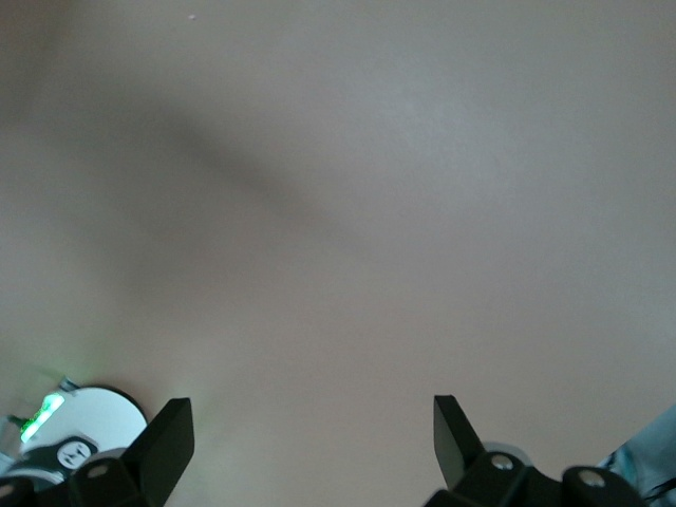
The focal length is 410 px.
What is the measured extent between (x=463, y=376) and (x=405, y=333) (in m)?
0.117

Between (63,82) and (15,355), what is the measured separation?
0.422m

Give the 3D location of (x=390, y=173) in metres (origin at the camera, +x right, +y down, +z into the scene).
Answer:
(0.064, -0.104, 0.524)

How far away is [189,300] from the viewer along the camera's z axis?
59.0cm

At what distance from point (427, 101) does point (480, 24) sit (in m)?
0.101

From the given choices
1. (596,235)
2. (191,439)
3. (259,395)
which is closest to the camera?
(191,439)

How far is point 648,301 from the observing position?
0.570 m

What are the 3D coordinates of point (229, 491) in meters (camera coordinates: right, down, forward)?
(-0.192, 0.410, 0.703)

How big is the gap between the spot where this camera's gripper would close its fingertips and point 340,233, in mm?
398

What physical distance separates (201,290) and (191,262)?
0.044 metres

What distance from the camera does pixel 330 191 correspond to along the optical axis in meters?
0.534

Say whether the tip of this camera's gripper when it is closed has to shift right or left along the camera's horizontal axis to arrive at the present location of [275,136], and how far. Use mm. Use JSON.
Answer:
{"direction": "left", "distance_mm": 71}

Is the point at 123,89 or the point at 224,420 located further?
the point at 224,420

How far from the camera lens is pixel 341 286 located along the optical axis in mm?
576

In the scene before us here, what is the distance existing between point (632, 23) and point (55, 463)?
34.38 inches

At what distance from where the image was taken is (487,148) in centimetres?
51.0

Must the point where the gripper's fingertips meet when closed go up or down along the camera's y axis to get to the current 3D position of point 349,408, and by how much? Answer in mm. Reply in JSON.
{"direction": "down", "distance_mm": 181}

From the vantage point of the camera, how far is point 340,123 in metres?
0.507

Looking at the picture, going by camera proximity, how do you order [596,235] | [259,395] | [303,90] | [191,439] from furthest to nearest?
[259,395], [596,235], [303,90], [191,439]

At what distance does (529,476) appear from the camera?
99 millimetres

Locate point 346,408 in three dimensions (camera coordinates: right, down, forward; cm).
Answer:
(1.0, 24.1, 64.1)

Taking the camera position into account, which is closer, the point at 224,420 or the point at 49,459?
the point at 49,459

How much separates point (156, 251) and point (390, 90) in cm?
37.9

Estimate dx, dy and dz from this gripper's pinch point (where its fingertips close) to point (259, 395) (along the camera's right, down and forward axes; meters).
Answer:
(-0.116, 0.160, 0.474)

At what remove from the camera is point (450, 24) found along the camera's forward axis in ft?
1.535

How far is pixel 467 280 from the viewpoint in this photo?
0.567 m

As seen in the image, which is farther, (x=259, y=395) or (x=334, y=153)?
(x=259, y=395)
